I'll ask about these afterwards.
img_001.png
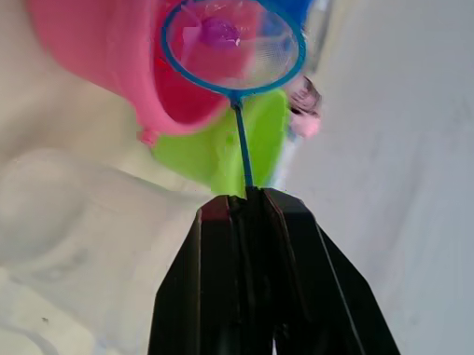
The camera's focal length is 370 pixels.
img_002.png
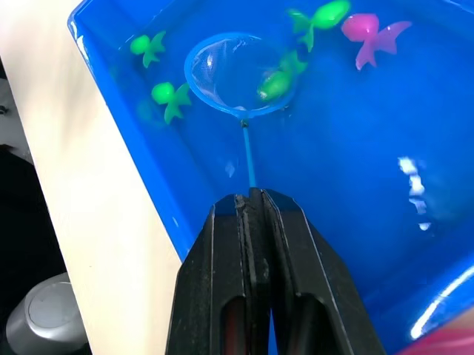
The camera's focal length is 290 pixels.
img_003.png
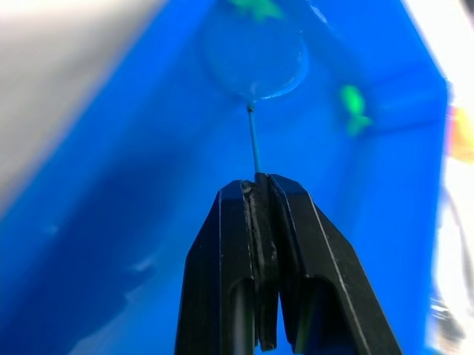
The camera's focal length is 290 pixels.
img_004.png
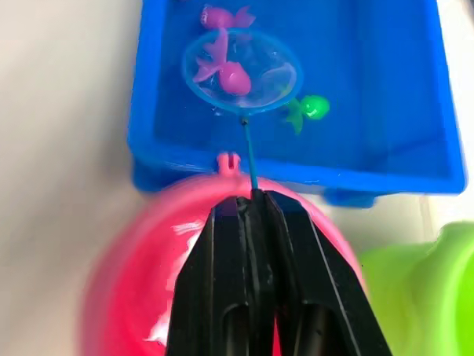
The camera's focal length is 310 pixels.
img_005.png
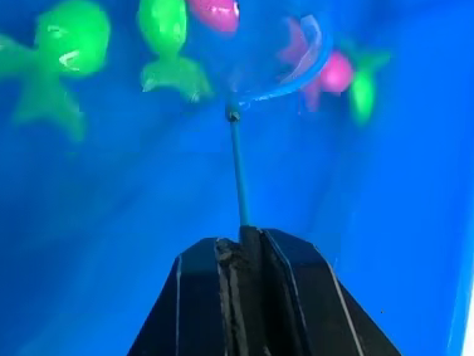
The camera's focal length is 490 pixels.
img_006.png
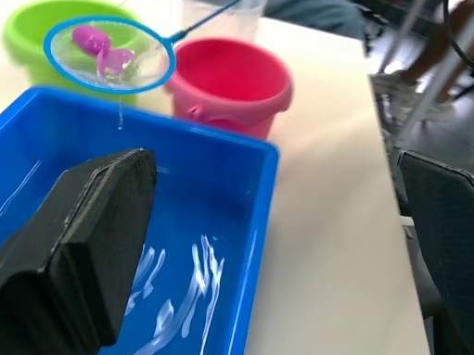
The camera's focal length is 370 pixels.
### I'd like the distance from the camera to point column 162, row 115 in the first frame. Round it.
0.18 meters

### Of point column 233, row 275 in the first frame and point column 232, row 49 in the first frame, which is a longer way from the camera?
point column 232, row 49 in the first frame

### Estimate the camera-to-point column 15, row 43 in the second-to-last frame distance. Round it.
0.13 meters

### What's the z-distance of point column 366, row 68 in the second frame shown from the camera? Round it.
0.17 meters

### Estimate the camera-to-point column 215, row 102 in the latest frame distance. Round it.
0.28 meters

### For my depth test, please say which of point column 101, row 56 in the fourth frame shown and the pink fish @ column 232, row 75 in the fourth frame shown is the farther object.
point column 101, row 56 in the fourth frame shown

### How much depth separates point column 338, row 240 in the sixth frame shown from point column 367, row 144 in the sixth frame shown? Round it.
0.12 meters

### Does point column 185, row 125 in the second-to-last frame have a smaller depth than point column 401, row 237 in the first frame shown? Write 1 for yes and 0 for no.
1

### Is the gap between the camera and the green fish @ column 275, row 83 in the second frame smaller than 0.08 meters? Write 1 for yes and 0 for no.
0

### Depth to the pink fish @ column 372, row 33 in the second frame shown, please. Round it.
0.17 meters

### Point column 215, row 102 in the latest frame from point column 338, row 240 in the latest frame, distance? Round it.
0.16 meters

